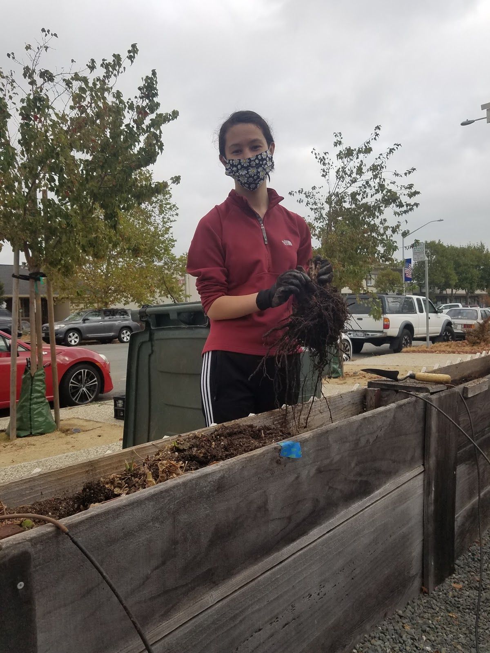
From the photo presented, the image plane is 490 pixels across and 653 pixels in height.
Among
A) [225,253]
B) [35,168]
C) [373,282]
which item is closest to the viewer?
[225,253]

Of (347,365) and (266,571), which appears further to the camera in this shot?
(347,365)

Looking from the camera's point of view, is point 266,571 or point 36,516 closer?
point 36,516

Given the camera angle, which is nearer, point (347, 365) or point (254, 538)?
point (254, 538)

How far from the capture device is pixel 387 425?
205 cm

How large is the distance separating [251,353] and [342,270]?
935 centimetres

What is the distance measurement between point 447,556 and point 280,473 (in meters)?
1.44

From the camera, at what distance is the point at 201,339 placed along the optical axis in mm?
4227

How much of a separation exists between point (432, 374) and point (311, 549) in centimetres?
143

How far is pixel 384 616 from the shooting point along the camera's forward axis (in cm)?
204

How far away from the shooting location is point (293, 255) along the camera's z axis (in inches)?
95.0

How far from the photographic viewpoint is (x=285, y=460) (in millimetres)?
1539

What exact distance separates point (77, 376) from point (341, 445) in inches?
300

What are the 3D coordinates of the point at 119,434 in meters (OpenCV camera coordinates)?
(-1.60, 1.37, 6.50)

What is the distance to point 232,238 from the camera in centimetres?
225

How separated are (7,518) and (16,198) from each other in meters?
5.12

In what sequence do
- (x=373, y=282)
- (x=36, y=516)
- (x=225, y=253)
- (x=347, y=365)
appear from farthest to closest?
(x=373, y=282) > (x=347, y=365) > (x=225, y=253) > (x=36, y=516)

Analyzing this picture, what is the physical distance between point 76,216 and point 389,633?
5.09 m

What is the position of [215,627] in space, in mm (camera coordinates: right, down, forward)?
(-76, 775, 1317)

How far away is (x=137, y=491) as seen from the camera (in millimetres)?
1201

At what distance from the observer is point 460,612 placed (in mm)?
2250

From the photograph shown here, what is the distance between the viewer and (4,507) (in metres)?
1.32

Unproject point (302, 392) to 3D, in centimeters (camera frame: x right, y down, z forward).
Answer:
(26, 29, 229)
